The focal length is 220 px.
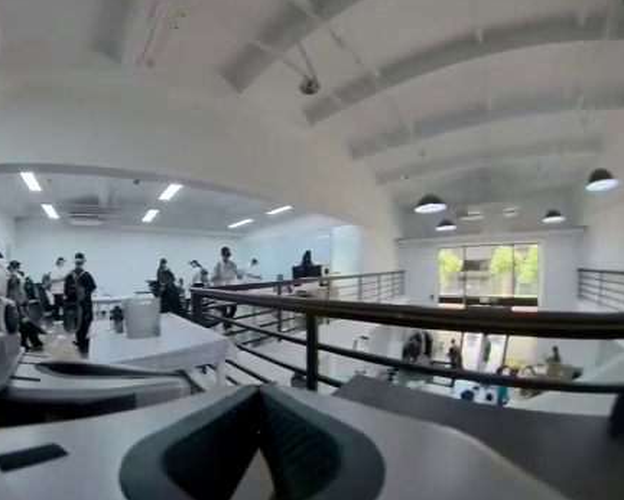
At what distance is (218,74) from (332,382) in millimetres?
3503

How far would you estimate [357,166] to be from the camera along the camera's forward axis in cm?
511.7

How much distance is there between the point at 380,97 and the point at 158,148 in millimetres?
3261

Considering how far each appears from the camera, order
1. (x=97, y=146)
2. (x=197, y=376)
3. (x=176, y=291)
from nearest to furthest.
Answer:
(x=97, y=146) → (x=197, y=376) → (x=176, y=291)

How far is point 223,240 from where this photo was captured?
5958 mm

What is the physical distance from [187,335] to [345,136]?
443.9cm

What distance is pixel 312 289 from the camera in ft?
14.262

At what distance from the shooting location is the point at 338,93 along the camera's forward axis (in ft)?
10.414

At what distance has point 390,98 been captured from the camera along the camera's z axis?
321.4cm

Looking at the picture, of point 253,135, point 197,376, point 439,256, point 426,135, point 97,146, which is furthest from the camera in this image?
point 439,256

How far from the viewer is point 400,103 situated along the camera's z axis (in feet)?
10.867

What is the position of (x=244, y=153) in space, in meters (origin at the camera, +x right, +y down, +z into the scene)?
(-0.822, -1.265, 2.658)

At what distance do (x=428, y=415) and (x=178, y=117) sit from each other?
301.4 cm

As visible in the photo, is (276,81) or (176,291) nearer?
(176,291)

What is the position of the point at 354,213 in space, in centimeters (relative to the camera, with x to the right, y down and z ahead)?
(93.7, -80.5, 488.2)

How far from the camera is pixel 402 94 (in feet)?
10.209

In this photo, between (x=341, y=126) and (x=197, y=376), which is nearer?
(x=197, y=376)

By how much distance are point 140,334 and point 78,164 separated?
1555 mm

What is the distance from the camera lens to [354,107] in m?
3.421

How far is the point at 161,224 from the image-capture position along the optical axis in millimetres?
5010

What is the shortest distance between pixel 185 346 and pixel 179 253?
5.369m

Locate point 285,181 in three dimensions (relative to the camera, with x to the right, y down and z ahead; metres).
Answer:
(-0.372, -1.024, 3.209)

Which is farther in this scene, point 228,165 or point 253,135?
point 253,135
